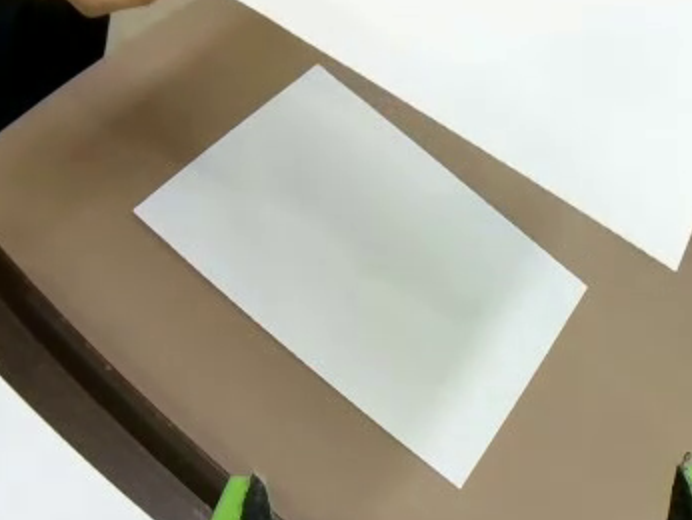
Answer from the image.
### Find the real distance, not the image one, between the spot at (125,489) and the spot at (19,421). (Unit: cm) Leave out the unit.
7.8

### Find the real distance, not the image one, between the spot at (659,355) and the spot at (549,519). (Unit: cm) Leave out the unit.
18.4

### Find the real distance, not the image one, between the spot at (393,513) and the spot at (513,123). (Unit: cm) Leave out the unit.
27.6

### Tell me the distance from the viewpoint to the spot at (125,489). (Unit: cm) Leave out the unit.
40.9

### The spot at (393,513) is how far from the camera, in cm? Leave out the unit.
45.1

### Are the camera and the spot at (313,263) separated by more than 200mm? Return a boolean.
true

